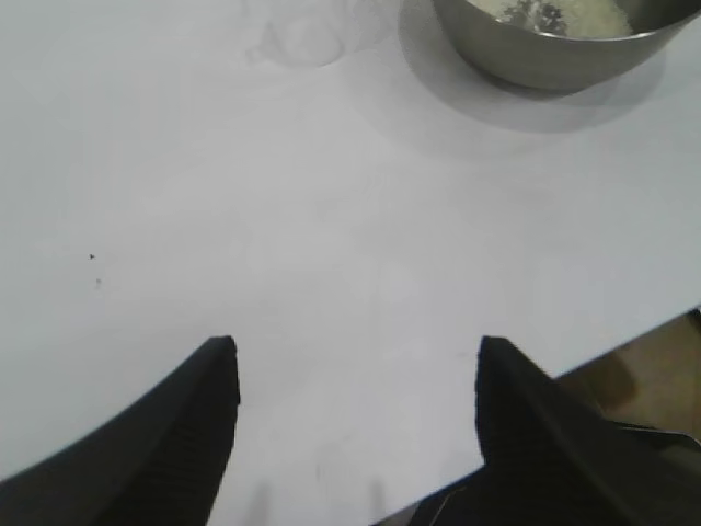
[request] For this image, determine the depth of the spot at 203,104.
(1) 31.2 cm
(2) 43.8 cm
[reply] 2
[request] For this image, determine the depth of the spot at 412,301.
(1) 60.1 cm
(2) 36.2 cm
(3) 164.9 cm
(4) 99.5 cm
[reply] 2
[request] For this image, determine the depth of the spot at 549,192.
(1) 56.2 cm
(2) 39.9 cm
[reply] 2
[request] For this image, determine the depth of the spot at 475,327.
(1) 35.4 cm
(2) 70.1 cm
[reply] 1
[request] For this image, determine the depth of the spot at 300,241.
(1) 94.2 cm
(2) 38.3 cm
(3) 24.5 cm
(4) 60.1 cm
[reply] 2
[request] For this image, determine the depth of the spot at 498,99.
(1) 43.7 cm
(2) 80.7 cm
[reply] 1
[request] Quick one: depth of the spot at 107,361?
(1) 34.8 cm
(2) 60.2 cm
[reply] 1
